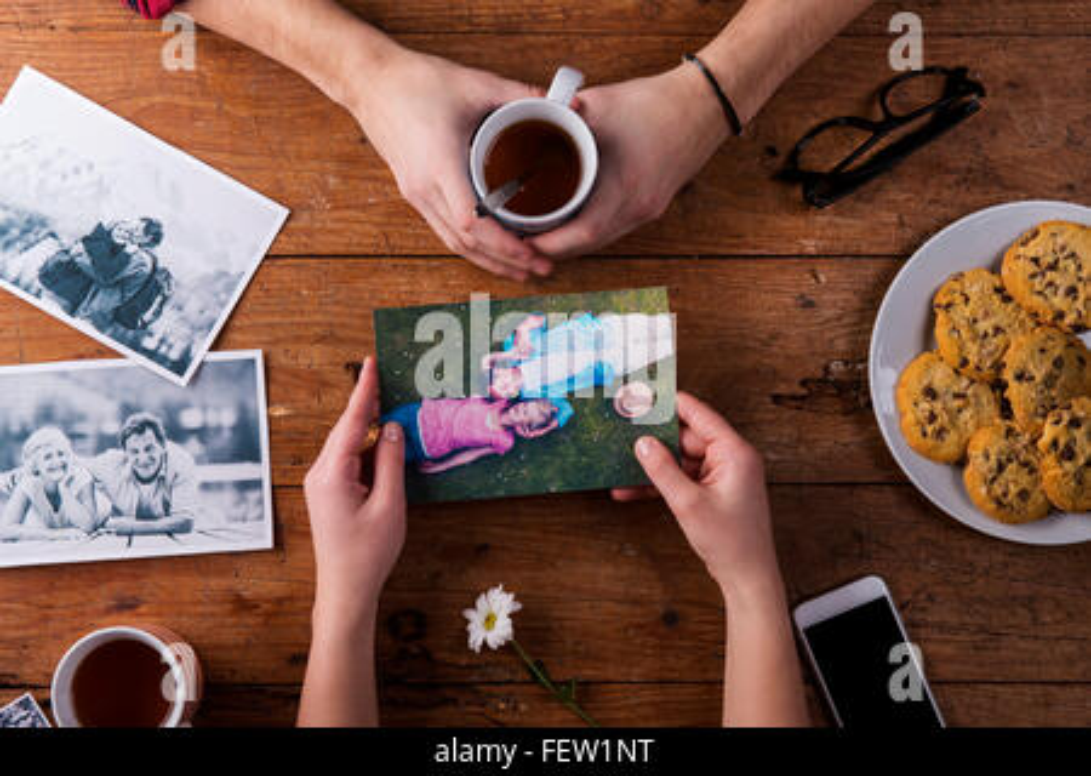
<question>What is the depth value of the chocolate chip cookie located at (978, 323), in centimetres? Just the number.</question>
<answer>63.7</answer>
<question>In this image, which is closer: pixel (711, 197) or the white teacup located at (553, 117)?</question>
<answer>white teacup located at (553, 117)</answer>
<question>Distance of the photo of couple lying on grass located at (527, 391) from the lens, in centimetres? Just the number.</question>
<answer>64.2</answer>
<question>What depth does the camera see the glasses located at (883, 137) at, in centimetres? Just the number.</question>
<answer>66.6</answer>
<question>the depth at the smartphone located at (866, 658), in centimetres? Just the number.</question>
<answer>64.2</answer>
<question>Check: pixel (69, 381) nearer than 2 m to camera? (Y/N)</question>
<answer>Y.</answer>
